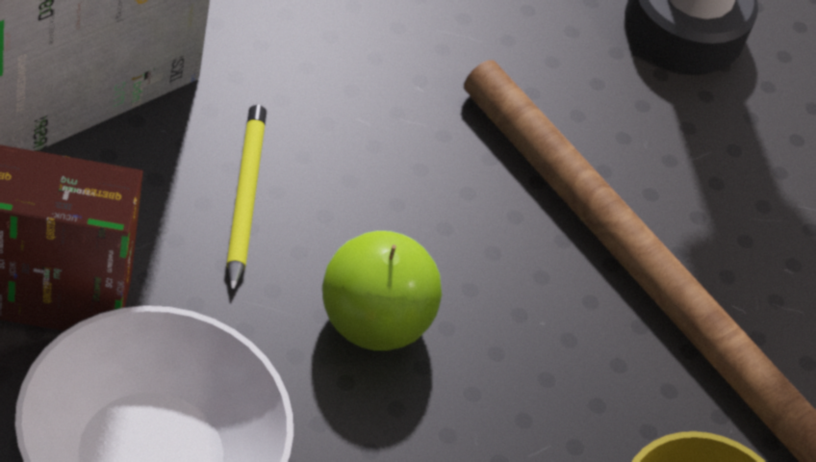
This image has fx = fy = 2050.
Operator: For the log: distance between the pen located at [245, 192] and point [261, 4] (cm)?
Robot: 15.3 cm
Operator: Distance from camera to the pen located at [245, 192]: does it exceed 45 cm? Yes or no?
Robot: yes
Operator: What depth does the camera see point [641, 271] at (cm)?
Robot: 113.1 cm
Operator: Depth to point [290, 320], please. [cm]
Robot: 109.3 cm
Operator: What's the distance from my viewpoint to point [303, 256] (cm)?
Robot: 112.0 cm
